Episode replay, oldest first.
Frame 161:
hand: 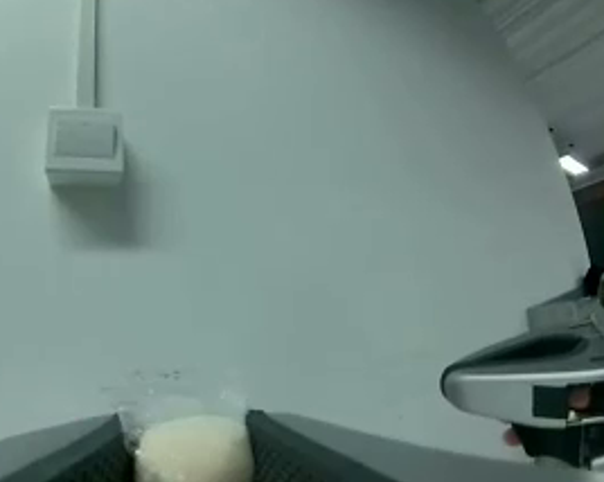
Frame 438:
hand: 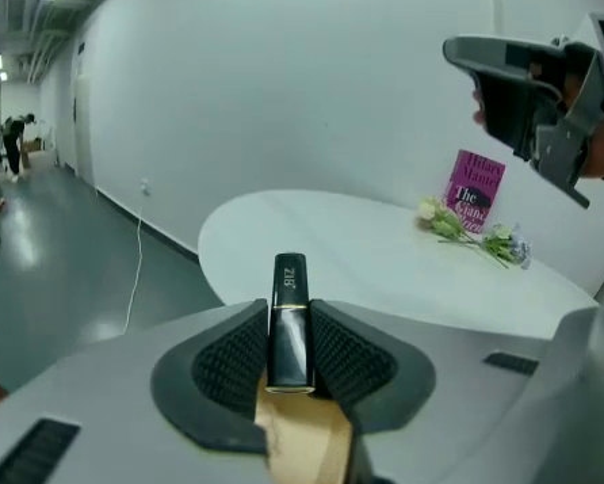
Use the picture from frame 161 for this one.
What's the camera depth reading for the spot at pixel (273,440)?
93 mm

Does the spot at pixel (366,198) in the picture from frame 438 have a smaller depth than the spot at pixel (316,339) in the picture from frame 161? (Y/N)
N

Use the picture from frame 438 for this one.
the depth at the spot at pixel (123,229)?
1322 mm

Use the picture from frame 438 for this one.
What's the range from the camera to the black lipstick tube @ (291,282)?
128 mm

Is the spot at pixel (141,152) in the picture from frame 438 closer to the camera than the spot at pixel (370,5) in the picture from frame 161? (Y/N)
N

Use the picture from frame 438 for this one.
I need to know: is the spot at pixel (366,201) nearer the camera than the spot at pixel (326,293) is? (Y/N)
N

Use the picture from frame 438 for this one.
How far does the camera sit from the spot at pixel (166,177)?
1039 mm

